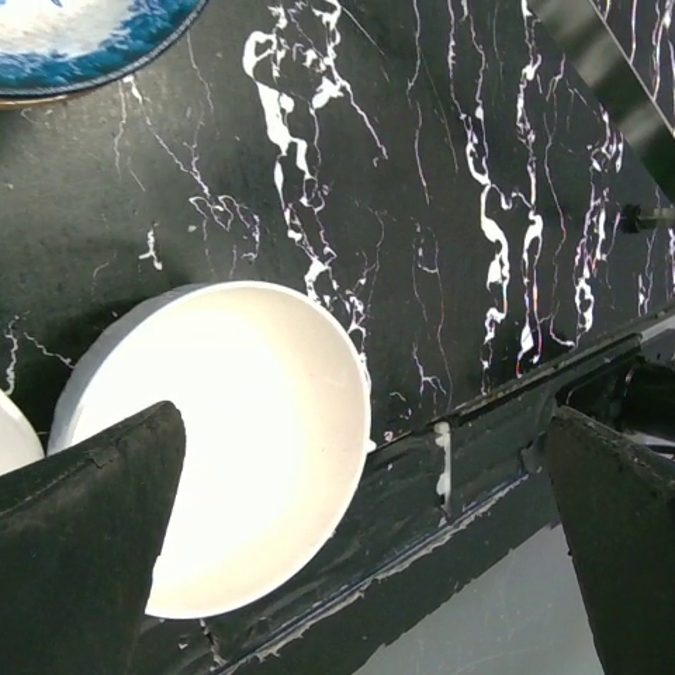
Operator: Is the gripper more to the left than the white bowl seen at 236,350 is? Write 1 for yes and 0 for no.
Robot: 0
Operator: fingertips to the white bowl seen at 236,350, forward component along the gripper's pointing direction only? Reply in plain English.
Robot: Looking down the gripper's axis, the fingertips are behind the white bowl seen at 236,350 by 7.2cm.
